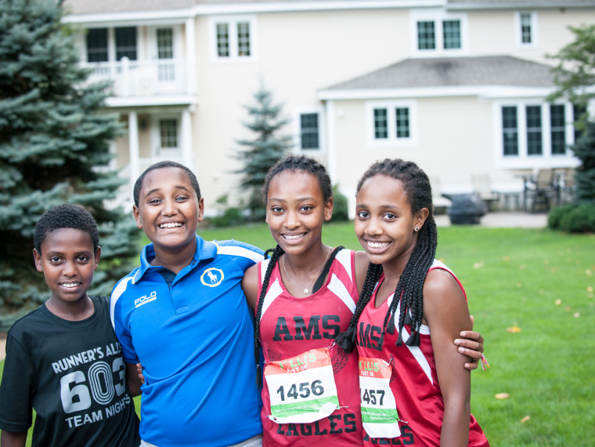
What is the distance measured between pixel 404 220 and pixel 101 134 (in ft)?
19.0

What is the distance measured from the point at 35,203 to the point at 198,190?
177 inches

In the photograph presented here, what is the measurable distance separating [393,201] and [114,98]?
16394 millimetres

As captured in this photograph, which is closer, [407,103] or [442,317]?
[442,317]

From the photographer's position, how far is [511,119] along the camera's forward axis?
746 inches

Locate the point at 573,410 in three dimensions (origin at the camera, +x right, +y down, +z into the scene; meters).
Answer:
(2.07, 1.40, 4.08)

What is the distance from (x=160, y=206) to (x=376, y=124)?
55.5ft

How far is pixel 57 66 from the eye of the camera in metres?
6.78

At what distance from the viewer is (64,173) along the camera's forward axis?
7027mm

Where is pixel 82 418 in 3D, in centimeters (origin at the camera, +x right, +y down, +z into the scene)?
(-94, 85, 234)

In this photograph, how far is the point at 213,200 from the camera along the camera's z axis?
18.8 metres

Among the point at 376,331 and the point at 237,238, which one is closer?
the point at 376,331

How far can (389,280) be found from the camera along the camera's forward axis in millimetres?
2305

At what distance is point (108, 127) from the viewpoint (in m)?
6.83

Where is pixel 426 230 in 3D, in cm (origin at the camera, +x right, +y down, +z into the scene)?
(56, 3, 235)

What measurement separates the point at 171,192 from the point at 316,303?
32.6 inches

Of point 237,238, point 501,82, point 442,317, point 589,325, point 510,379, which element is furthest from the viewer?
point 501,82

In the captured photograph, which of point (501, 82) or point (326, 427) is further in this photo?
point (501, 82)

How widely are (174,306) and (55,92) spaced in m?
5.79

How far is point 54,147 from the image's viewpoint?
641 centimetres

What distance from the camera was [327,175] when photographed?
2487 mm

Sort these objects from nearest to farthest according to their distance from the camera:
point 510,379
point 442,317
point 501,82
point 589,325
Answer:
point 442,317, point 510,379, point 589,325, point 501,82

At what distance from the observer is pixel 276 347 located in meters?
2.31
